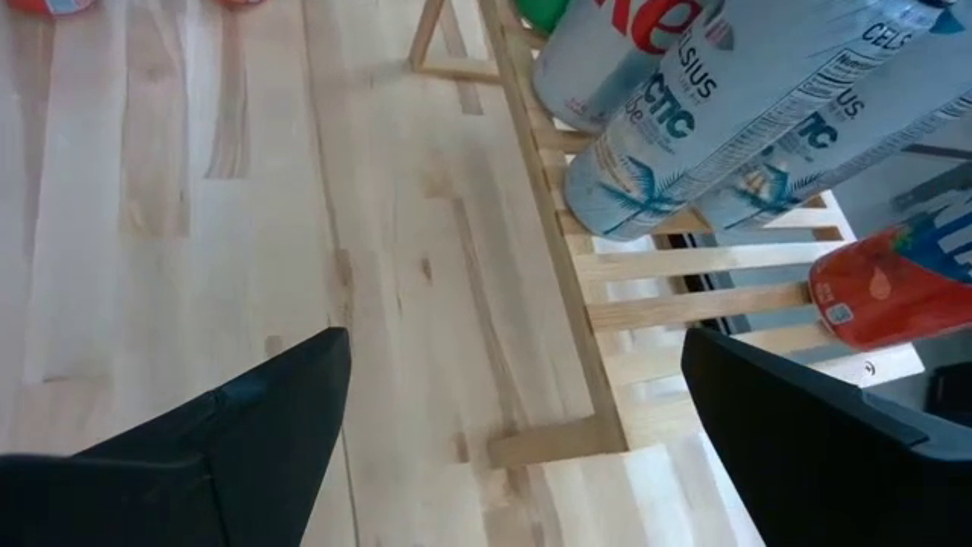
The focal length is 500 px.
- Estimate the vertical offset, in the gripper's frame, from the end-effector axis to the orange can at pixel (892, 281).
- 42 mm down
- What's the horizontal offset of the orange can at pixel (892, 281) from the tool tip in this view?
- 208 mm right
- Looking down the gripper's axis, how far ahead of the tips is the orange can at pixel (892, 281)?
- 146 mm
